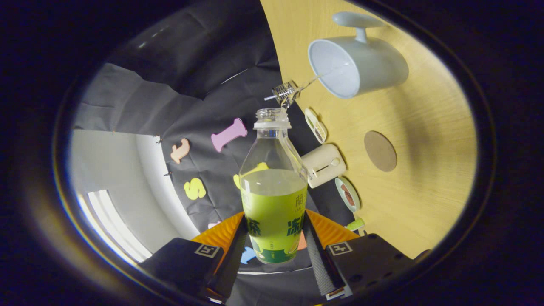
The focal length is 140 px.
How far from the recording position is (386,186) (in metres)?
0.287

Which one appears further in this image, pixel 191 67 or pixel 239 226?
pixel 191 67

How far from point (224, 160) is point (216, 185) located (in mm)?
234

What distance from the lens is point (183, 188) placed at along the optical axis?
1019 millimetres

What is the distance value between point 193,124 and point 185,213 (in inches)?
41.43

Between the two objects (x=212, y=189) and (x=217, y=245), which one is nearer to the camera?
(x=217, y=245)

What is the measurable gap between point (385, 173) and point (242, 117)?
2.805ft

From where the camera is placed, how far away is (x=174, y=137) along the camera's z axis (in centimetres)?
101.2

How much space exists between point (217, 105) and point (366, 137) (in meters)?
0.973

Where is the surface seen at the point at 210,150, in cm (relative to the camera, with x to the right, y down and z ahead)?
(-48.6, -4.4, 93.9)

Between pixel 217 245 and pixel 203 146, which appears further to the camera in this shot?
pixel 203 146

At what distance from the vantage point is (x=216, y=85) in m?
0.837

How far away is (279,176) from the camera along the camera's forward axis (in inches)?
3.92

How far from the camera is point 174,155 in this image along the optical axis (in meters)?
1.021

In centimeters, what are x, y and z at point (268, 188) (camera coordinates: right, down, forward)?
(-0.5, 2.7, 9.7)

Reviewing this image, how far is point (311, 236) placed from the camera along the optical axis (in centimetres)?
9.0

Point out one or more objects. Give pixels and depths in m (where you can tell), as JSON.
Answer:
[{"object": "cup", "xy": [355, 63]}, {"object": "bottle", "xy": [274, 200], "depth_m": 0.096}]

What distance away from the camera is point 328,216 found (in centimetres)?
73.4
